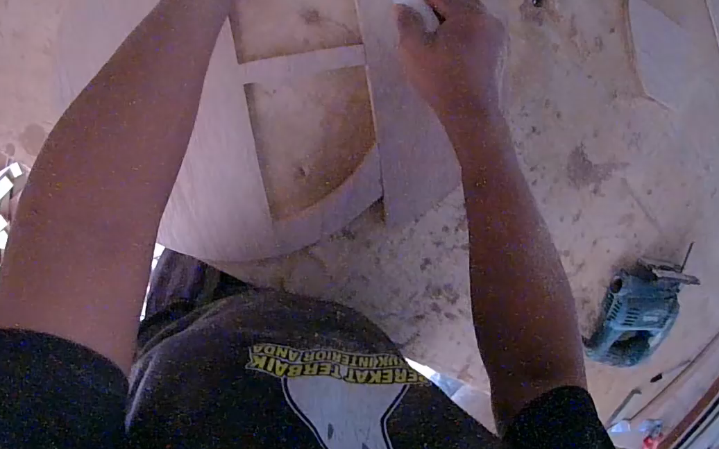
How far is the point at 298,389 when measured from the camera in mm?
241

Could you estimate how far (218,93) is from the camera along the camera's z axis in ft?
1.347

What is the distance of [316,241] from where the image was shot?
497 millimetres

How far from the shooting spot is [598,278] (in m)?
0.610

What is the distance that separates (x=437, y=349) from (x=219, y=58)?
1.581 feet

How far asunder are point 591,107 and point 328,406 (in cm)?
49.8

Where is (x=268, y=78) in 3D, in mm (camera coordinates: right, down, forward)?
(-91, -155, 424)

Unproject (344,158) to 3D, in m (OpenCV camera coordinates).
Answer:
(-0.015, -0.073, 0.470)

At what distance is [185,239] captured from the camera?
1.502 feet

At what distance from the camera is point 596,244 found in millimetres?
588

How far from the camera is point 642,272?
57.8 centimetres

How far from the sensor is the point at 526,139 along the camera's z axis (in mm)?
499

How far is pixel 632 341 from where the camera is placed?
620mm

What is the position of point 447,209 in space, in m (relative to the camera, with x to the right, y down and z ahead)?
(0.108, -0.019, 0.515)
